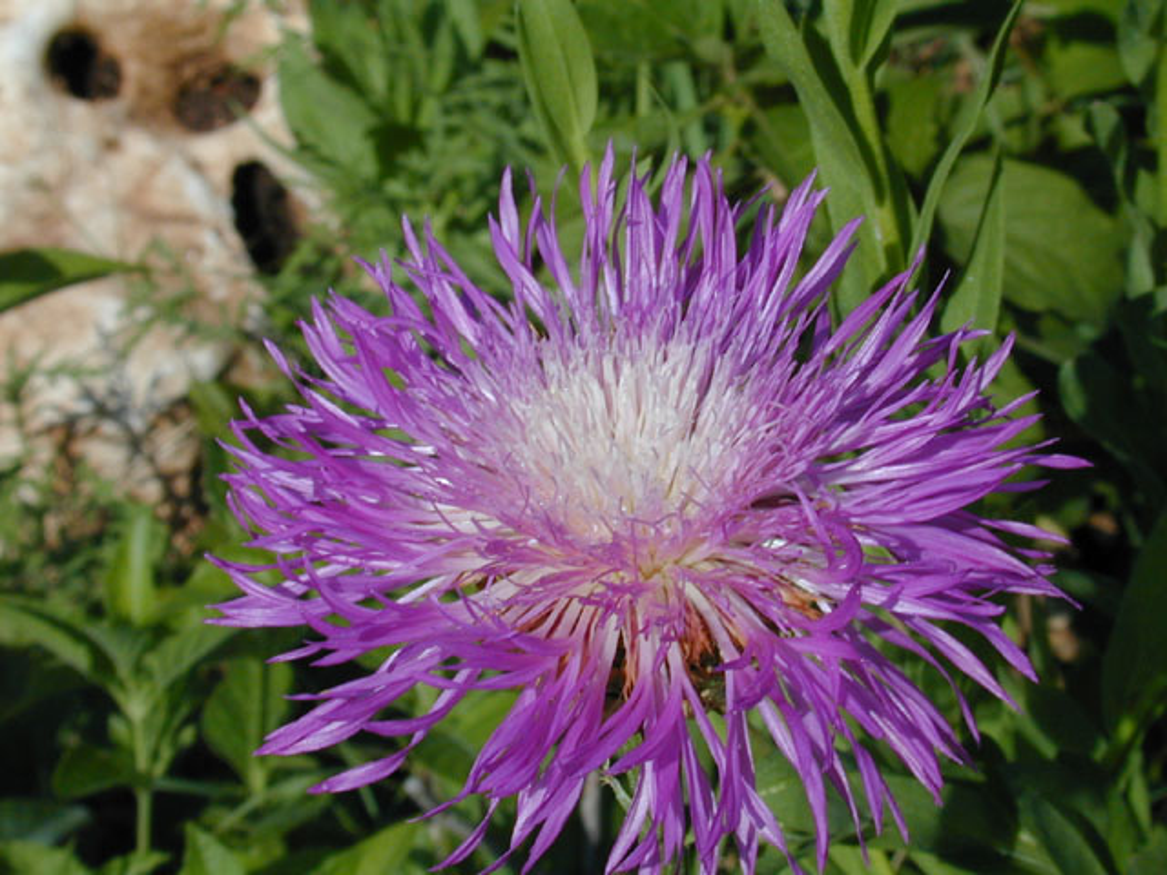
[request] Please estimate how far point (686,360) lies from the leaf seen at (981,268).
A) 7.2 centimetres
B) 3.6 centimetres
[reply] B
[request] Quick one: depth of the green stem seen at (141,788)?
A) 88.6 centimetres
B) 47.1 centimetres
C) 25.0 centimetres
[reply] C
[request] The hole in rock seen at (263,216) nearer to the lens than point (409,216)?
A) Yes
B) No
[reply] B
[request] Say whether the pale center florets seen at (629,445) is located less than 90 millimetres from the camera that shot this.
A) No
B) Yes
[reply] A
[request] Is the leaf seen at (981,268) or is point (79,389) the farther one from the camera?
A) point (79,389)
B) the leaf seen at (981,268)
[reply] A
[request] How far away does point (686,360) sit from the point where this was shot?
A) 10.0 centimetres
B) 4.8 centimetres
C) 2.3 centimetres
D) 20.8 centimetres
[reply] D
